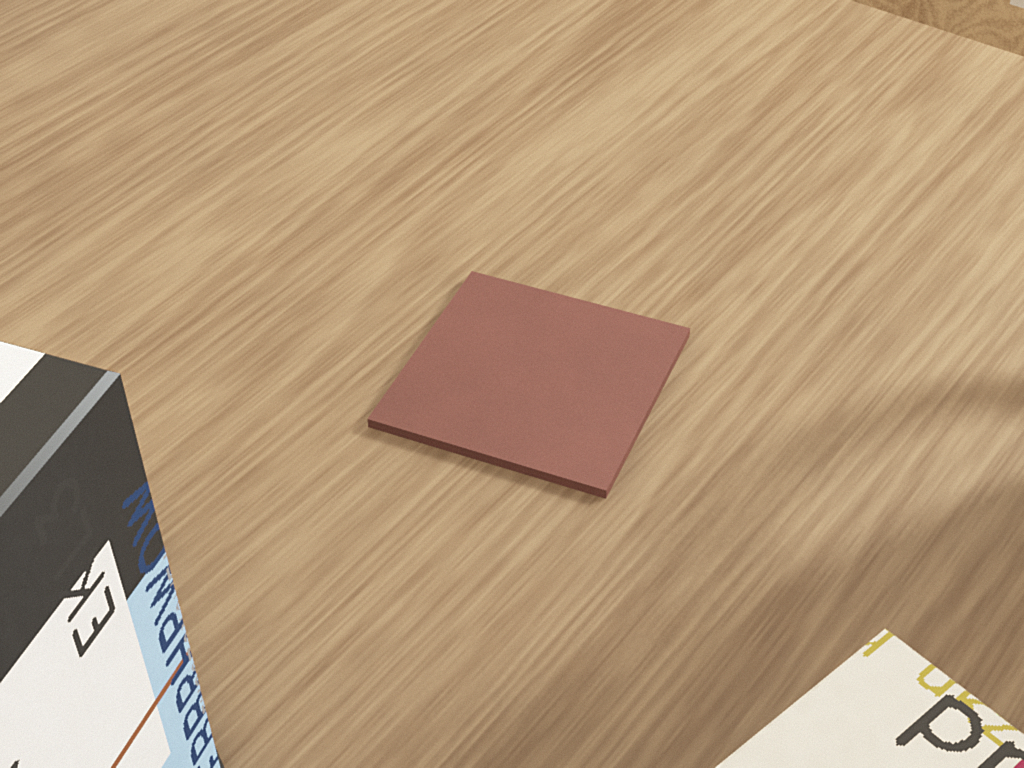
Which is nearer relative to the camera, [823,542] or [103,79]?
[823,542]

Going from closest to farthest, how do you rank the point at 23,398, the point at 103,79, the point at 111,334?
the point at 23,398, the point at 111,334, the point at 103,79

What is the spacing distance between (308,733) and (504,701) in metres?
0.037

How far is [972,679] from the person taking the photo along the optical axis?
0.285m

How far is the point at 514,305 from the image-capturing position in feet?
1.190

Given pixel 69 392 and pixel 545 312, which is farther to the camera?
pixel 545 312

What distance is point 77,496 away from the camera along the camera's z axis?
0.483 feet

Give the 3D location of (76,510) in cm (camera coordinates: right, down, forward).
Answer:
(-4.3, 1.2, 14.8)

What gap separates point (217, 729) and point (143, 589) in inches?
4.80

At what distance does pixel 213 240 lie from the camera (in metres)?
0.387

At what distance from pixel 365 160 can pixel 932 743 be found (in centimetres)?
23.3

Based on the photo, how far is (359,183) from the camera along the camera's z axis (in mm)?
404

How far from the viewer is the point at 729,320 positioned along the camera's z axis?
1.187ft

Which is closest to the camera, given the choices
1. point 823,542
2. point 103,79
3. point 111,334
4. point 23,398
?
point 23,398

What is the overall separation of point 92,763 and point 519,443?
0.174m

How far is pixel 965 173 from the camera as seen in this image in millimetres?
405

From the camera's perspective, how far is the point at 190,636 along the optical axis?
29.4cm

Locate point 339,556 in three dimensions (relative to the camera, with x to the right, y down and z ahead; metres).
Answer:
(-0.035, 0.035, 0.309)

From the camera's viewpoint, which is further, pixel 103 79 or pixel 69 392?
pixel 103 79

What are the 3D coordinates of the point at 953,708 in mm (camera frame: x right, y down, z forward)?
(72, 53, 248)

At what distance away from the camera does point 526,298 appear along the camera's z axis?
14.35 inches

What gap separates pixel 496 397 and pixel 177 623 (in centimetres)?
17.0
